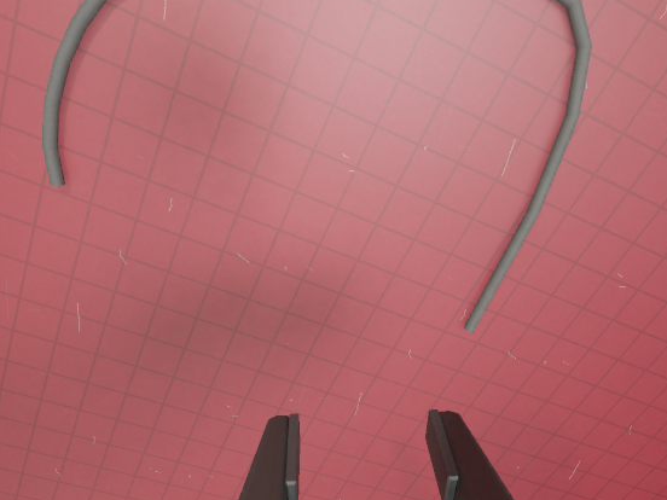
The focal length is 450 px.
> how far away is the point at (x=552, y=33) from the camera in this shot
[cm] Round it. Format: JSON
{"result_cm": 18}
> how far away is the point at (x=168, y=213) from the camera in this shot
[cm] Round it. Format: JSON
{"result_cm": 20}
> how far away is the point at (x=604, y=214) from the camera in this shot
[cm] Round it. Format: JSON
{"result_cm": 21}
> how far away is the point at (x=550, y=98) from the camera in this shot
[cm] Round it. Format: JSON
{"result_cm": 19}
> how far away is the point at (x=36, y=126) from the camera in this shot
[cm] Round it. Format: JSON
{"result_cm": 18}
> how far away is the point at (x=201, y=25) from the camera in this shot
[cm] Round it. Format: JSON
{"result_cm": 17}
